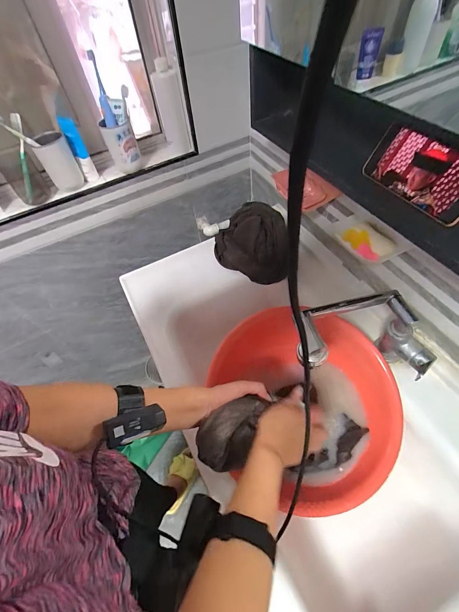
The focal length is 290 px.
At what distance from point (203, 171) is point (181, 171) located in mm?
72

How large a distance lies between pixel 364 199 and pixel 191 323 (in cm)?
45.9

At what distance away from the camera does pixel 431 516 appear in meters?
0.491

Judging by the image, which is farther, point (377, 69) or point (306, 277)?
point (377, 69)

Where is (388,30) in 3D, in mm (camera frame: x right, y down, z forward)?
(483, -838, 885)

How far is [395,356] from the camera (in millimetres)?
581

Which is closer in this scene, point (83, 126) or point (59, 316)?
point (83, 126)

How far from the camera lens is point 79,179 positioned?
2.561 feet

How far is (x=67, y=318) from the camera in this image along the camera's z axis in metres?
1.017

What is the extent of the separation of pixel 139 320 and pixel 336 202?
557 millimetres

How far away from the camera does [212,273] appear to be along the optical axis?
78.9 cm

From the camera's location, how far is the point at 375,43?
2.962ft

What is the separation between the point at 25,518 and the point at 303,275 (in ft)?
2.078

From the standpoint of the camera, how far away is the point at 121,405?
38.6 cm

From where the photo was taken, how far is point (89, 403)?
14.42 inches

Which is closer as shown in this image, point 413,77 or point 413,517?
point 413,517

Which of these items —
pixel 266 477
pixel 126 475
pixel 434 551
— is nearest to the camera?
pixel 266 477

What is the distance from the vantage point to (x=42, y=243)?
803 millimetres

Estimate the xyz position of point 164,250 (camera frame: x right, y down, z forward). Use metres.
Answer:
(-0.226, -0.193, 1.015)

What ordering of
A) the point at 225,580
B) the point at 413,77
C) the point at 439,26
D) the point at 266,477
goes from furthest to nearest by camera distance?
the point at 413,77 > the point at 439,26 > the point at 266,477 > the point at 225,580

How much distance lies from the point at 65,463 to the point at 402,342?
1.750 ft

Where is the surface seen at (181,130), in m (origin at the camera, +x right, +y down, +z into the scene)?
(-0.176, -0.637, 1.060)
